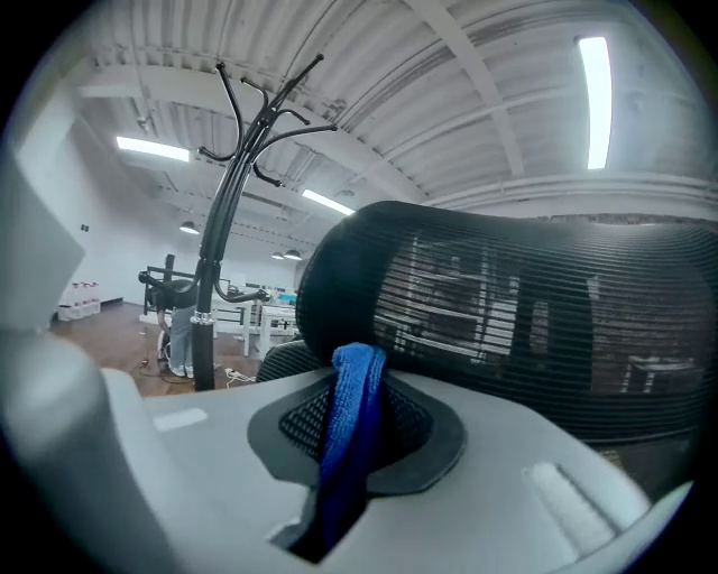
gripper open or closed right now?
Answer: Can't tell from this view.
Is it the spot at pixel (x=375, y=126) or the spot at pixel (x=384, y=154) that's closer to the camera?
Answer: The spot at pixel (x=375, y=126)
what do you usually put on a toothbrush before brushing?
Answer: Toothpaste.
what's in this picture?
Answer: A fisheye view of an office-like room with a black mesh chair part up close, a blue fuzzy strip in front of it, a coat rack, and desks in the background.
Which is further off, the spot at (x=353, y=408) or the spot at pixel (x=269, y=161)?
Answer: The spot at pixel (x=269, y=161)
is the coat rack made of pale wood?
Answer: No, it's black.
